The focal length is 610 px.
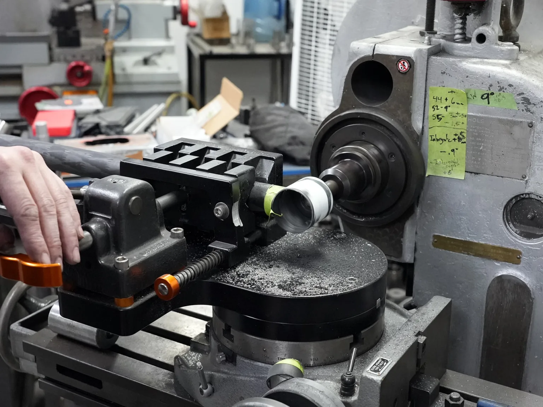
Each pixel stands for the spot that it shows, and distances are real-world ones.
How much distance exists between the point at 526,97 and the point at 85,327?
2.72ft

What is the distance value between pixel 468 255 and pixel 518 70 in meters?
0.35

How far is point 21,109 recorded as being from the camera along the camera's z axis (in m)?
2.54

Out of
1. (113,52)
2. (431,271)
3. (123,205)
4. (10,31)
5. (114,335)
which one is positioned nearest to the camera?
(123,205)

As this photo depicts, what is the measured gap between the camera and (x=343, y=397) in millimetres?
799

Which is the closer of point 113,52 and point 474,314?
point 474,314

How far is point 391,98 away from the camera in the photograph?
3.79 ft

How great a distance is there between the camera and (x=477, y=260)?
115 cm

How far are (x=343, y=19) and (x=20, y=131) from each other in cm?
143

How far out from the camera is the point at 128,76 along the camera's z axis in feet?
9.32

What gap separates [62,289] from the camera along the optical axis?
86 cm

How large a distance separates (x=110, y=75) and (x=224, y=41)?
0.84 metres

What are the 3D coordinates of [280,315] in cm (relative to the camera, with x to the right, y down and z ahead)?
(1, 16, 85)

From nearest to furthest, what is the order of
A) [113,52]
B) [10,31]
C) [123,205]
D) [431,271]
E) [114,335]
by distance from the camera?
[123,205]
[114,335]
[431,271]
[10,31]
[113,52]

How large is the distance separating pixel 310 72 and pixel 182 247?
1.46 m

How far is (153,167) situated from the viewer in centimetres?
95

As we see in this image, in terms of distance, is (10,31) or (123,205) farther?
(10,31)

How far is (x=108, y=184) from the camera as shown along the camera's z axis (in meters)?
0.81

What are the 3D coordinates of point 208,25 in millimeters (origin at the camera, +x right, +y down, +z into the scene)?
(-351, -988, 3404)

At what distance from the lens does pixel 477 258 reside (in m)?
1.14

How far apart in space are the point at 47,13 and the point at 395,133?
1.91 meters

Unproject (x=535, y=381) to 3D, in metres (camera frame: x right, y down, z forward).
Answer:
(0.48, 0.33, 1.12)

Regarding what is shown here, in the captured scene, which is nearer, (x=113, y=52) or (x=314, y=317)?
(x=314, y=317)
